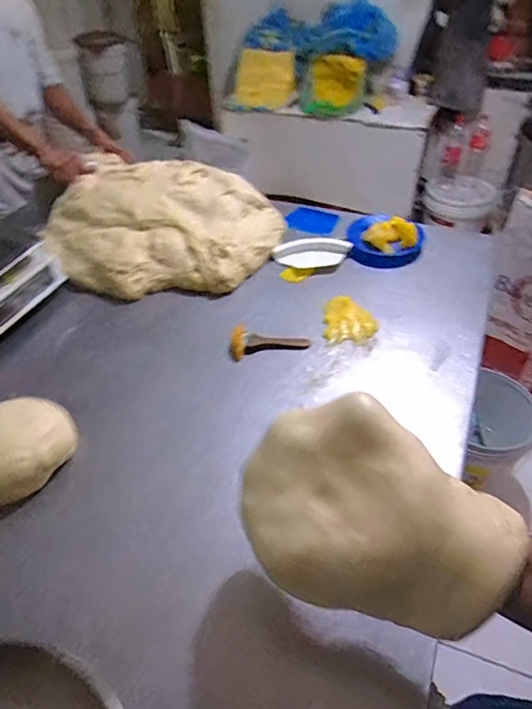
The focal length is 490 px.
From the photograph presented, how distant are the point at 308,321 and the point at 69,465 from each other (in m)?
0.461

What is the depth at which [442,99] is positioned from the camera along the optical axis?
83.99 inches

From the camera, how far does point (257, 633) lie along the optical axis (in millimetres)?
572

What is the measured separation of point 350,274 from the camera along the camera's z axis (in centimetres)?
102.0

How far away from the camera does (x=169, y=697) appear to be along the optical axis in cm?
51.7

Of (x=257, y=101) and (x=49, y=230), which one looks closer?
(x=49, y=230)

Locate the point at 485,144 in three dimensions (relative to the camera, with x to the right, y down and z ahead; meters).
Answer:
(0.976, -0.932, 2.184)

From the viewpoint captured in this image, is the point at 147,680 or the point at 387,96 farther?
the point at 387,96

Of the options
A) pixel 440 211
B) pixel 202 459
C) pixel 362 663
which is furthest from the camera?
pixel 440 211

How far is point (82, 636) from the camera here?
541 millimetres

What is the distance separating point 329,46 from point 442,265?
167.0 centimetres

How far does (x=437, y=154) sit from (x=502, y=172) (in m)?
0.302

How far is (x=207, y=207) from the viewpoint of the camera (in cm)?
102.3

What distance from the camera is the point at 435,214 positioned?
2.236 meters

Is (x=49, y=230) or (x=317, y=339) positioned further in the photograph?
(x=49, y=230)

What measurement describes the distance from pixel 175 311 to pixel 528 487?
1249 millimetres

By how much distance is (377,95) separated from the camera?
7.542 ft

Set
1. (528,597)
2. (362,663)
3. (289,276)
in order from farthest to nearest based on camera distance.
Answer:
(289,276), (362,663), (528,597)

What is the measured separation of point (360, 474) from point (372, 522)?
1.62 inches

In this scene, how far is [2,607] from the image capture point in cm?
55.3

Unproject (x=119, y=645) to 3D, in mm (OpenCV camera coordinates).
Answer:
(-162, 320, 541)

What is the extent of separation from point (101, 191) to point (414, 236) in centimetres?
67.4

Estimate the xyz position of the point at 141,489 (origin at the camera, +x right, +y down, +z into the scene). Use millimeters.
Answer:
(-171, 187, 678)
